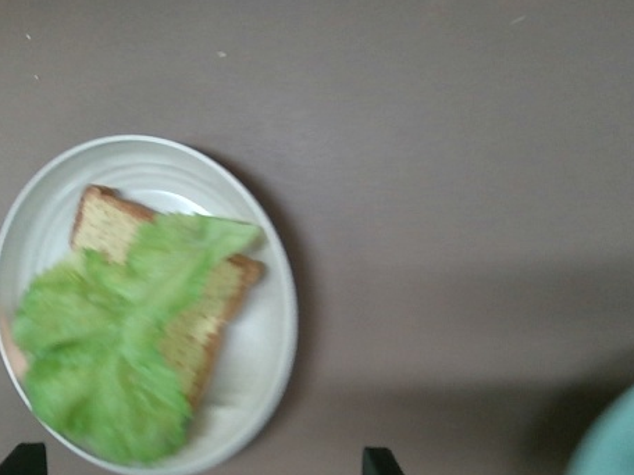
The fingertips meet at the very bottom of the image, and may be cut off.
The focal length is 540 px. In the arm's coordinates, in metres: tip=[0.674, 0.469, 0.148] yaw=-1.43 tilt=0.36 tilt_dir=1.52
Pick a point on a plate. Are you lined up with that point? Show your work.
Plate: pixel (266, 363)
Going straight down, the gripper lands at: (315, 355)
Offset right in the picture ≈ -0.027 m
Offset up in the picture ≈ -0.004 m
Picture right, in the arm's axes = (cos(yaw), sin(yaw)) = (cos(-1.43), sin(-1.43)) = (0.140, -0.990)
Picture up, in the arm's axes = (-sin(yaw), cos(yaw)) = (0.990, 0.140)
Move = offset right · picture right + offset up · picture up = -0.027 · (0.140, -0.990) + (-0.004) · (0.990, 0.140) = (-0.008, 0.026) m
Goal = tip + move = (0.674, 0.469) + (-0.008, 0.026) = (0.666, 0.495) m
Length of the move = √((-0.008)² + 0.026²) = 0.027 m
Lined up (within 0.02 m)? 0.027 ≥ 0.02, so no
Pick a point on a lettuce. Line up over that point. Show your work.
Lettuce: pixel (114, 352)
Going straight down, the gripper lands at: (315, 355)
Offset right in the picture ≈ -0.109 m
Offset up in the picture ≈ 0.003 m
Picture right, in the arm's axes = (cos(yaw), sin(yaw)) = (cos(-1.43), sin(-1.43)) = (0.140, -0.990)
Picture up, in the arm's axes = (-sin(yaw), cos(yaw)) = (0.990, 0.140)
Move = offset right · picture right + offset up · picture up = -0.109 · (0.140, -0.990) + 0.003 · (0.990, 0.140) = (-0.012, 0.108) m
Goal = tip + move = (0.674, 0.469) + (-0.012, 0.108) = (0.662, 0.577) m
Length of the move = √((-0.012)² + 0.108²) = 0.109 m
Lined up before moving (within 0.02 m)? 0.109 ≥ 0.02, so no
